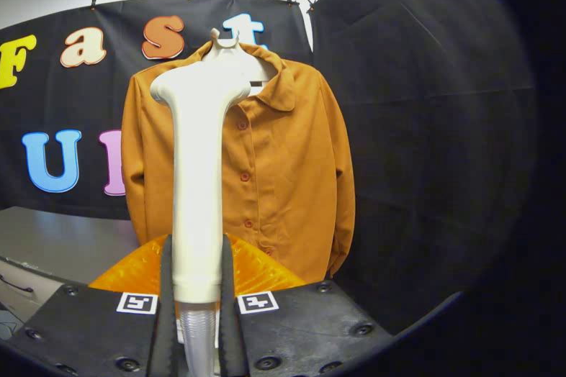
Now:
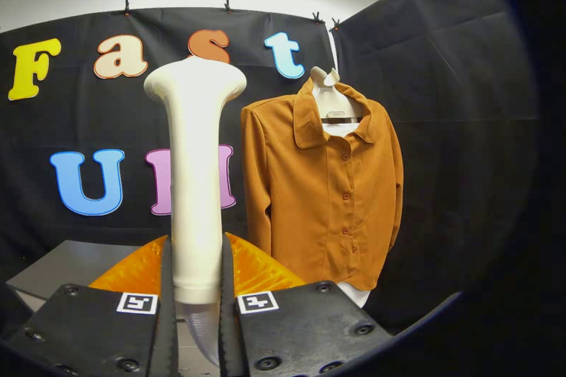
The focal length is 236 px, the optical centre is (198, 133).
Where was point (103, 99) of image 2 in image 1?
[67, 86]
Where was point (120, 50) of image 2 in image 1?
[83, 41]
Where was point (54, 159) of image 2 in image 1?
[25, 139]
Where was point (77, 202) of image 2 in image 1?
[42, 179]
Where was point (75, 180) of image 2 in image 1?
[41, 158]
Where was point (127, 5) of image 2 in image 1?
[94, 1]
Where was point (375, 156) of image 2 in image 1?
[294, 128]
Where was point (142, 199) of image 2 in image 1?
[96, 178]
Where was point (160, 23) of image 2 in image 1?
[120, 14]
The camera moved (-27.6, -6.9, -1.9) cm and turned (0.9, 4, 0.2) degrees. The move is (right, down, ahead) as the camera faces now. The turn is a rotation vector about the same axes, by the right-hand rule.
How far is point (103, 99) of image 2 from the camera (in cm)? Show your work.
Same point in image 1: (67, 86)
Lens distortion: too large to triangulate
Depth ≈ 92.6 cm
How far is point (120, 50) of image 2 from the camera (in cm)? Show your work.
Same point in image 1: (83, 41)
Lens distortion: too large to triangulate
Depth ≈ 95.4 cm
